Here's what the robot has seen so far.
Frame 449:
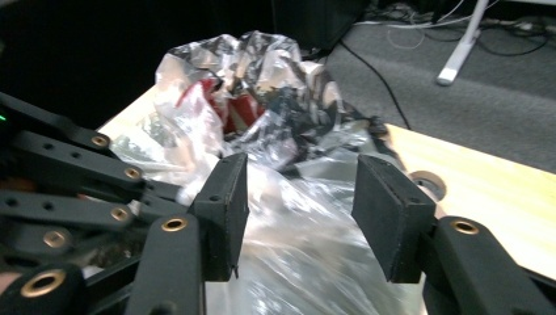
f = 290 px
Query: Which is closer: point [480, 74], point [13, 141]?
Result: Point [13, 141].
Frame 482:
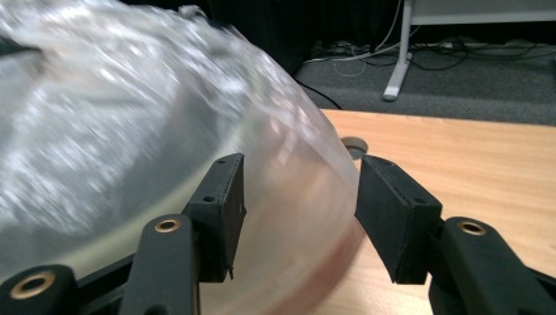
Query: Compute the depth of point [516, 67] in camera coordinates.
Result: About 1410 mm.
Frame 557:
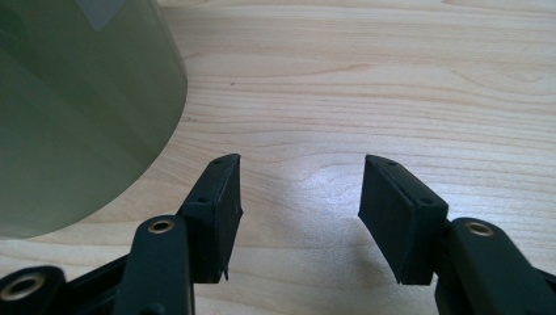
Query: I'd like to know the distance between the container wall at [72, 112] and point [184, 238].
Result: About 84 mm.
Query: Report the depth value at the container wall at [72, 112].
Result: About 110 mm.
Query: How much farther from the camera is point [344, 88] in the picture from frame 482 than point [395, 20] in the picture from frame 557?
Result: 1420 mm.
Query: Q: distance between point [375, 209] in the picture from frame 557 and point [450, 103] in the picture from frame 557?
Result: About 92 mm.
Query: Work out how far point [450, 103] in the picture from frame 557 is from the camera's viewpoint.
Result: About 146 mm.
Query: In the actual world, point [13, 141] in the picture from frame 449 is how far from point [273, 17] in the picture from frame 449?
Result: About 1444 mm.
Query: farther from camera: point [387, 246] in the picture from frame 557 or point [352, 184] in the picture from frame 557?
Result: Point [352, 184] in the picture from frame 557.
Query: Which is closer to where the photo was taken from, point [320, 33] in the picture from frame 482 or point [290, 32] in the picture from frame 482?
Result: Point [290, 32] in the picture from frame 482.
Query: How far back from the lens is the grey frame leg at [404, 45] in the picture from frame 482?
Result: About 1539 mm.
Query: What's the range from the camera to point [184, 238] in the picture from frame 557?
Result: About 63 mm.
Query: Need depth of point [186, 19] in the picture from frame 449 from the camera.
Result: About 931 mm.
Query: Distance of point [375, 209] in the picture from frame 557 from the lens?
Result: About 90 mm.
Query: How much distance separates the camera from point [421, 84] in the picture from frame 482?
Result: About 1480 mm.
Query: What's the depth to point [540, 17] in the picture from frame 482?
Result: About 1314 mm.
